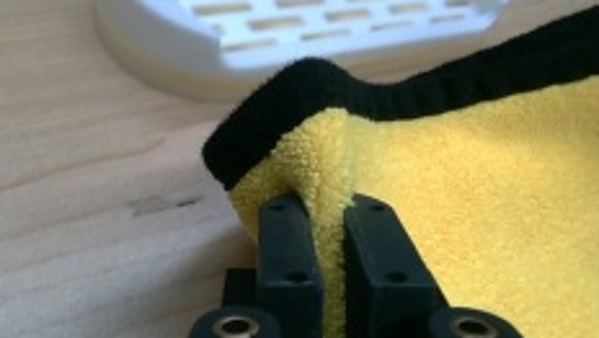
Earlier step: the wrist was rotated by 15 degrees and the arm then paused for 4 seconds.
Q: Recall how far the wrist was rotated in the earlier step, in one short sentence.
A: The wrist was rotated by 15 degrees.
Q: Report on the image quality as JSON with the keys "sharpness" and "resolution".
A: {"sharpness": "somewhat soft", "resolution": "low"}
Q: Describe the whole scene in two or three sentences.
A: A black two-fingered gripper is pinching a fuzzy yellow cloth with a black border. Behind it, a white slotted object, possibly a soap dish or drain tray, rests on a light wood-grain surface.
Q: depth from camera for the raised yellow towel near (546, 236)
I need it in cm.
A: 13.8 cm.
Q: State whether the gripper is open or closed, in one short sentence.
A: The gripper is closed on a fold of cloth.
